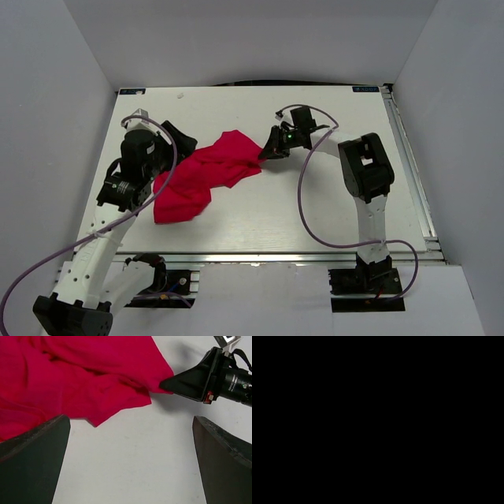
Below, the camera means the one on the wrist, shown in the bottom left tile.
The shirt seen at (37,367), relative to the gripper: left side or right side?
Left, judging by the image.
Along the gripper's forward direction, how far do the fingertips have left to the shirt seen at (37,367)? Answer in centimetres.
Close to 13.7 centimetres.
